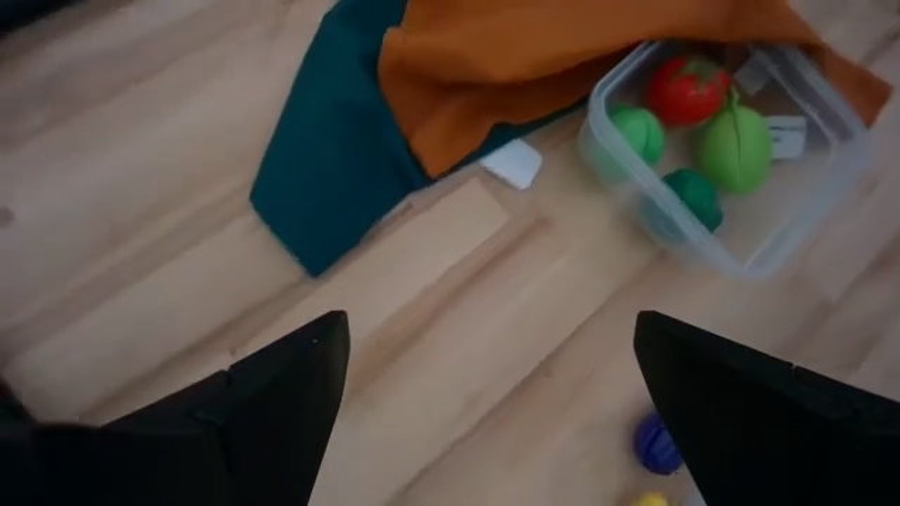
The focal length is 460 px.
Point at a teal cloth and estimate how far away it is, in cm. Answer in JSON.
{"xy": [342, 170], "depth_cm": 30.3}
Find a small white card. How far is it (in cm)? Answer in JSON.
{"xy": [785, 125], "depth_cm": 37.0}
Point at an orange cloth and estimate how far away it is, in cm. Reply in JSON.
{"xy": [488, 62], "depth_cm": 30.4}
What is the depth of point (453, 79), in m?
0.308
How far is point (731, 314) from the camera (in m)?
0.365
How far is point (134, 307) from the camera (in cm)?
28.2
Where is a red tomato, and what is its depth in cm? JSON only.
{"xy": [689, 83], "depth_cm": 33.3}
